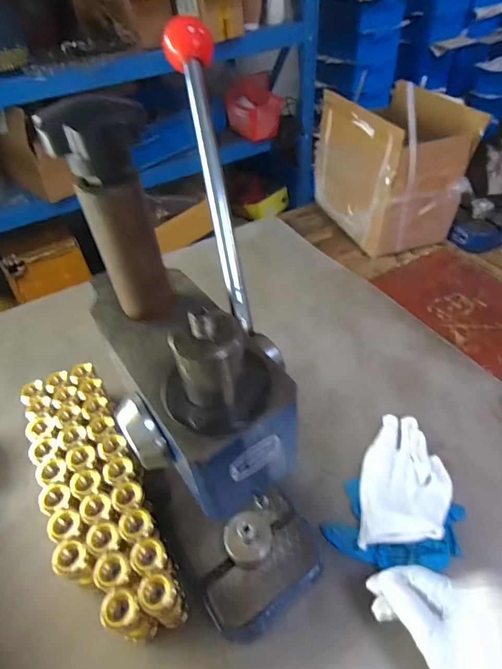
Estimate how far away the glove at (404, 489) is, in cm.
47.1
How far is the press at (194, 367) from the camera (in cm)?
32.6
